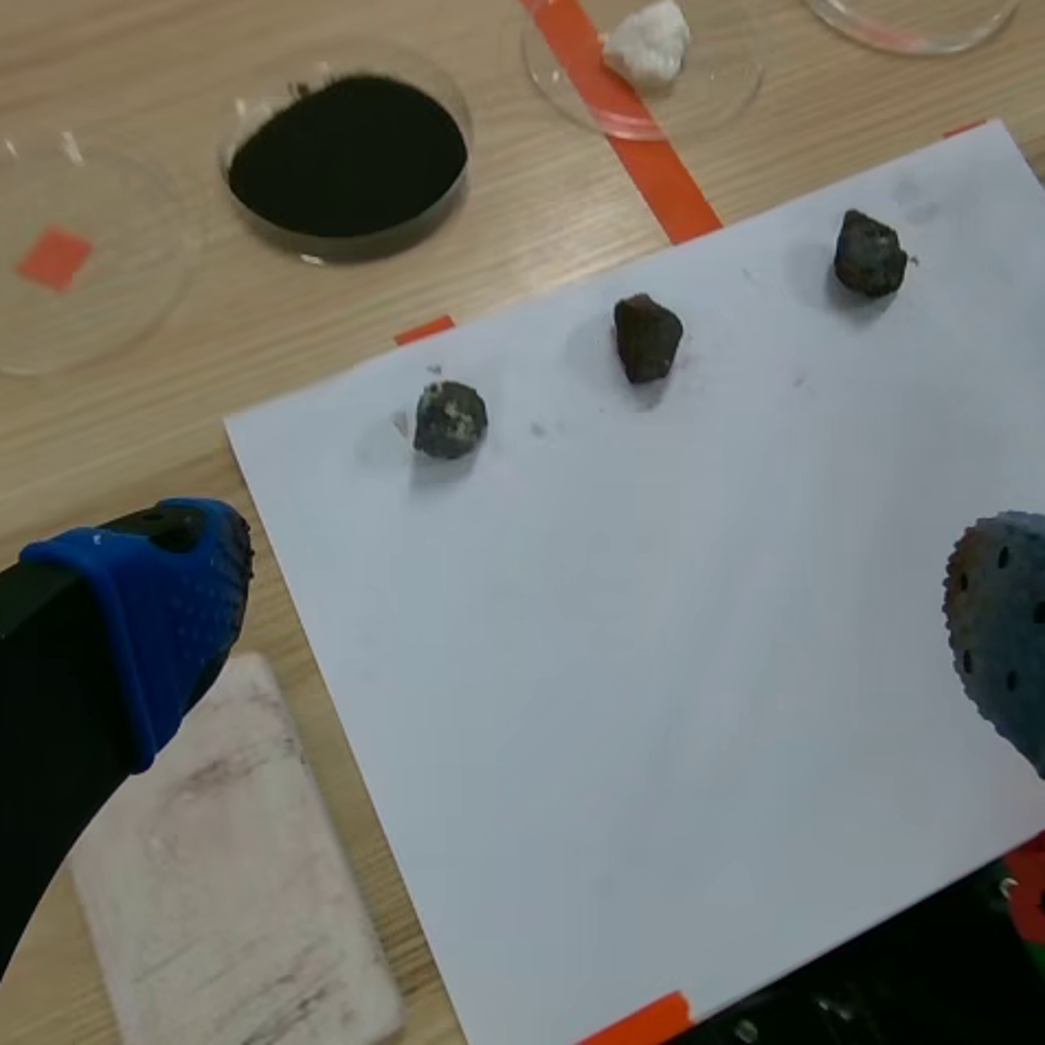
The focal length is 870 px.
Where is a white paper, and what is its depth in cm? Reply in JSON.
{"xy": [714, 718], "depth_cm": 24.3}
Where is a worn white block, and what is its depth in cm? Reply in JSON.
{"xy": [220, 872], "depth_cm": 21.3}
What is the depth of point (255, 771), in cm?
22.1
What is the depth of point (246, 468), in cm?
26.4
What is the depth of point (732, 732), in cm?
24.2
